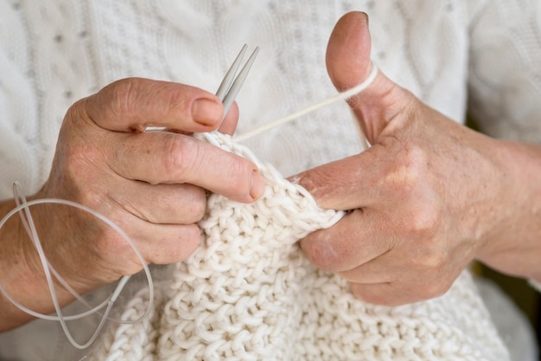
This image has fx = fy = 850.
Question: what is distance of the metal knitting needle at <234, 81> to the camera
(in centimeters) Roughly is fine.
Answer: Approximately 38 cm

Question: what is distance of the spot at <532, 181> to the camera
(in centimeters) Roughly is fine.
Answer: Approximately 46 cm

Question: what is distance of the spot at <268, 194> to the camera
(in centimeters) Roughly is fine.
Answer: Approximately 37 cm

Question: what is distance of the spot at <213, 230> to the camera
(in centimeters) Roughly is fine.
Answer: Approximately 38 cm

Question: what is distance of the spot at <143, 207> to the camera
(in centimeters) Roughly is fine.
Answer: Approximately 37 cm

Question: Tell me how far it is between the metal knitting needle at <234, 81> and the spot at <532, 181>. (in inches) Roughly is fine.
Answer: Approximately 7 in

